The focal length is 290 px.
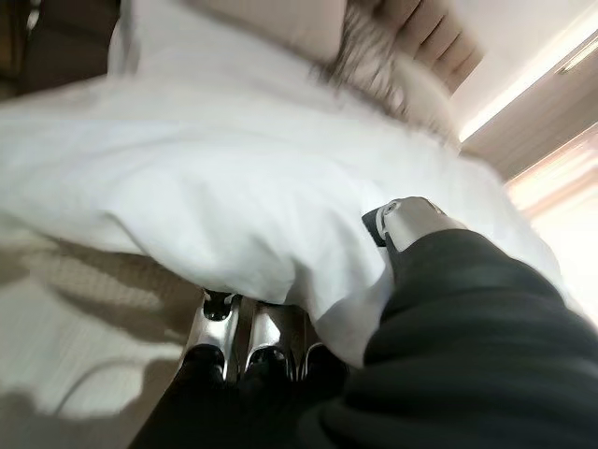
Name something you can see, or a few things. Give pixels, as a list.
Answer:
- duvet [188,206]

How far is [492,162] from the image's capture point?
2753mm
